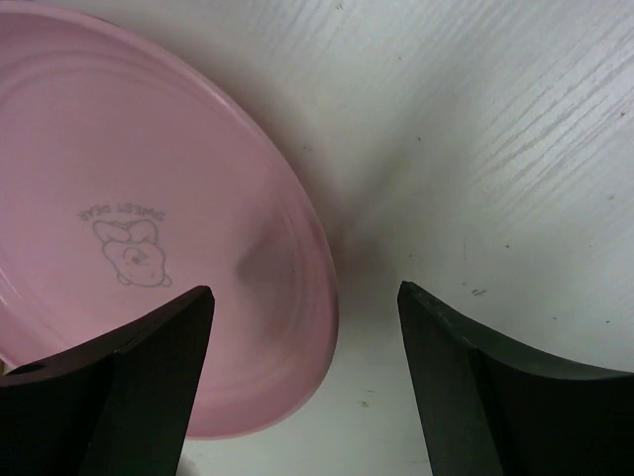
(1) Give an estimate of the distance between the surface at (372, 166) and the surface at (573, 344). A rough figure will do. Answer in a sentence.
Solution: The direct distance between the surface at (372, 166) and the surface at (573, 344) works out to 11 cm.
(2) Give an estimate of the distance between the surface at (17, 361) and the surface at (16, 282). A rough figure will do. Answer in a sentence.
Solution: The direct distance between the surface at (17, 361) and the surface at (16, 282) works out to 5 cm.
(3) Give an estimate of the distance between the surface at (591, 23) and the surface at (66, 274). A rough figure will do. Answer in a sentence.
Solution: The direct distance between the surface at (591, 23) and the surface at (66, 274) works out to 24 cm.
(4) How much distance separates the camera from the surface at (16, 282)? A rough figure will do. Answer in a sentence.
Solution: From the lens, the surface at (16, 282) is about 22 cm away.
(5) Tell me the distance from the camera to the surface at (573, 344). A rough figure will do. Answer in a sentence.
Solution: From the lens, the surface at (573, 344) is about 16 cm away.
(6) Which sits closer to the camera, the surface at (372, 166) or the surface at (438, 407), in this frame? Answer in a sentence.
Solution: Weighing the surface at (372, 166) against the surface at (438, 407) for camera distance, the nearer is the surface at (438, 407).
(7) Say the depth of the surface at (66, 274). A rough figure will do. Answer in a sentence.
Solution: Looking through the camera, the surface at (66, 274) is about 20 cm away.
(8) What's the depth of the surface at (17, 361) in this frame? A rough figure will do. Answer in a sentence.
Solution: In camera coordinates, the surface at (17, 361) has a depth of 23 cm.
